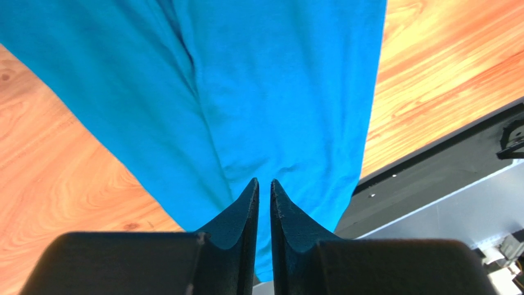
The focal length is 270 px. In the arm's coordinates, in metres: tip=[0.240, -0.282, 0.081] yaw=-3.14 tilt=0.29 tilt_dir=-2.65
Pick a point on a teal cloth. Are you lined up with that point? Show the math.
Teal cloth: at (246, 92)
Where the gripper would land: (241, 112)
Gap right in the image ≈ 0.005 m
Gap up in the image ≈ 0.016 m
Image right, in the arm's axes = (cos(yaw), sin(yaw)) = (cos(-3.14), sin(-3.14)) = (-1.000, -0.002)
Image up, in the arm's axes = (-sin(yaw), cos(yaw)) = (0.002, -1.000)
Move = gap right * image right + gap up * image up = 0.005 * (-1.000, -0.002) + 0.016 * (0.002, -1.000) = (-0.005, -0.016) m
New position = tip + move = (0.240, -0.282) + (-0.005, -0.016) = (0.235, -0.298) m
Length of the move = sqrt((-0.005)^2 + (-0.016)^2) = 0.017 m
Lined up (within 0.02 m)? 0.017 < 0.02, so yes
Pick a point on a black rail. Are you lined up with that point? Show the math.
Black rail: at (430, 166)
Where the gripper would land: (241, 112)
Gap right in the image ≈ 0.231 m
Gap up in the image ≈ -0.116 m
Image right, in the arm's axes = (cos(yaw), sin(yaw)) = (cos(-3.14), sin(-3.14)) = (-1.000, -0.002)
Image up, in the arm's axes = (-sin(yaw), cos(yaw)) = (0.002, -1.000)
Move = gap right * image right + gap up * image up = 0.231 * (-1.000, -0.002) + (-0.116) * (0.002, -1.000) = (-0.231, 0.116) m
New position = tip + move = (0.240, -0.282) + (-0.231, 0.116) = (0.009, -0.166) m
Length of the move = sqrt((-0.231)^2 + 0.116^2) = 0.258 m
Lined up (within 0.02 m)? 0.258 >= 0.02, so no
